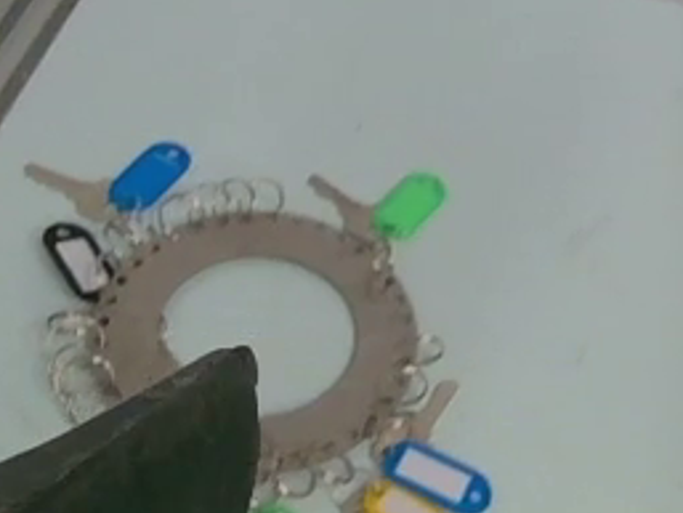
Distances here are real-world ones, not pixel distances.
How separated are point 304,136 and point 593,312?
17.6 cm

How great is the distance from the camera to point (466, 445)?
50.3 centimetres

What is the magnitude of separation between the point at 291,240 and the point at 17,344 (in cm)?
12.6

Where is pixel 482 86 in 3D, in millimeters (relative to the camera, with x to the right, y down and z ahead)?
(79, -95, 639)

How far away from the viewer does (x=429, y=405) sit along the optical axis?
0.513 m

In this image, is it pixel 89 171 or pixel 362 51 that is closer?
pixel 89 171

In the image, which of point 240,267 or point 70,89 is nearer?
point 240,267

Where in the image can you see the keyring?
(352, 291)

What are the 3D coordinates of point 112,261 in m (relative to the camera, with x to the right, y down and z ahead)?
(-0.099, 0.002, 0.553)

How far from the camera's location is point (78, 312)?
53.5 cm

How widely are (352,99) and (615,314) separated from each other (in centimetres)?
18.6

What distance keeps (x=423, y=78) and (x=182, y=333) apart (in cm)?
20.5

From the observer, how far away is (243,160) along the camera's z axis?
1.953 feet

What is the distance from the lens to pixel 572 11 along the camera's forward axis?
2.242 ft

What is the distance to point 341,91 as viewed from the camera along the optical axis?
62.9cm

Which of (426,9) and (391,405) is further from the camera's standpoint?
(426,9)

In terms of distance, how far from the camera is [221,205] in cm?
57.6

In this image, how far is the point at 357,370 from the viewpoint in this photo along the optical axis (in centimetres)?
52.3
